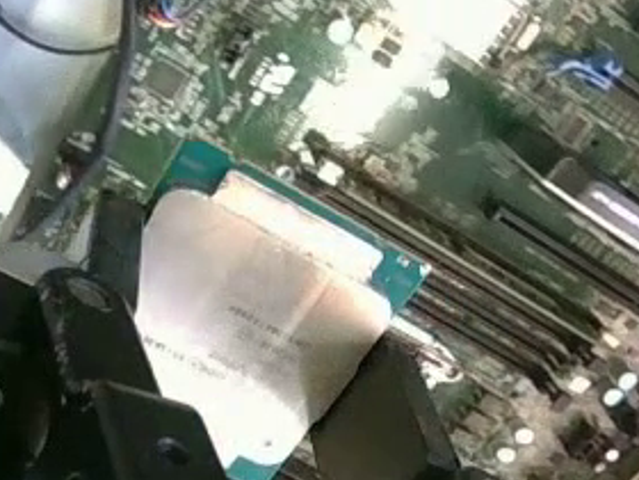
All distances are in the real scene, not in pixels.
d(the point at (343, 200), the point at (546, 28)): 9.3 cm
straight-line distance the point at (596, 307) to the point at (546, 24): 12.3 cm
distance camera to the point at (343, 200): 35.5 cm
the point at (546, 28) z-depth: 34.9 cm
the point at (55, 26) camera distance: 32.8 cm
